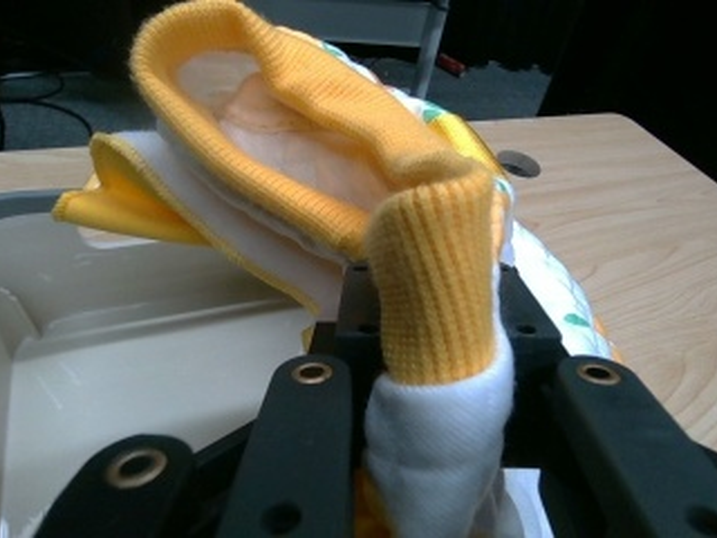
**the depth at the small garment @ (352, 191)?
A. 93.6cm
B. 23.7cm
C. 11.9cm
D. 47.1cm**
C

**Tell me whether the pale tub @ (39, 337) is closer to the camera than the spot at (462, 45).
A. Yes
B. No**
A

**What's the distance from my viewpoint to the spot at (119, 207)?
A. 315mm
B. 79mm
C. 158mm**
C

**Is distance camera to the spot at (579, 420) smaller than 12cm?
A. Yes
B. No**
A

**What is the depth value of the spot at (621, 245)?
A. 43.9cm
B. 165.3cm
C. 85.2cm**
A

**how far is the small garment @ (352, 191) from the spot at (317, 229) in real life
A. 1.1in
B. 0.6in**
B

